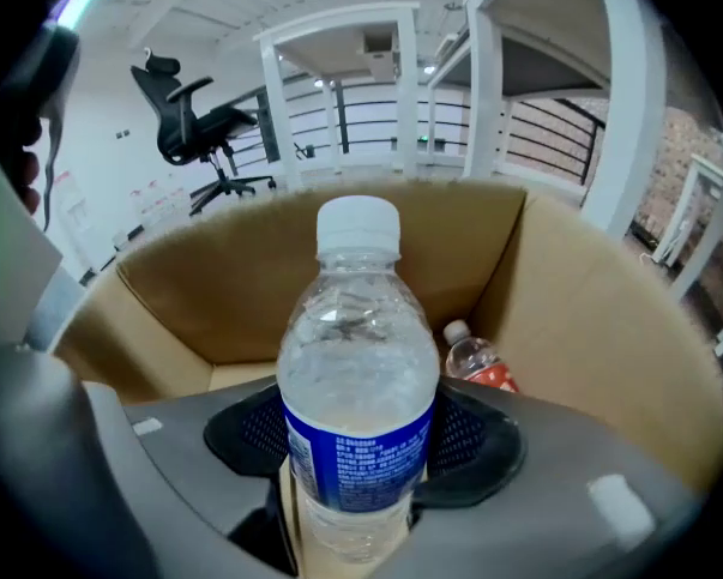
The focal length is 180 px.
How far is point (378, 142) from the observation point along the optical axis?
1.496 metres

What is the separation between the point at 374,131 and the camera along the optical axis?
142.5 centimetres

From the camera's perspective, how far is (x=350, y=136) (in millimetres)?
1440

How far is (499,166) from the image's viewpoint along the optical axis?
128.6cm

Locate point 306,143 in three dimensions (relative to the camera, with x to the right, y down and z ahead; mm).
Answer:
(-595, -1590, 1594)

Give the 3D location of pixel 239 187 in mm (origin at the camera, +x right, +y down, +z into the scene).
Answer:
(-730, -609, 869)

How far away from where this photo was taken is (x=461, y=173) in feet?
3.699

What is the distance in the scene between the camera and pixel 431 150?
4.388ft

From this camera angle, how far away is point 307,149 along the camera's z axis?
1.638m

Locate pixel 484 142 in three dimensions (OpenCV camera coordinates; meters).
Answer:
(0.389, -0.460, 0.404)

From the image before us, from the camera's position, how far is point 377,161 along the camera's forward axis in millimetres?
1492

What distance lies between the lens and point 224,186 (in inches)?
35.07
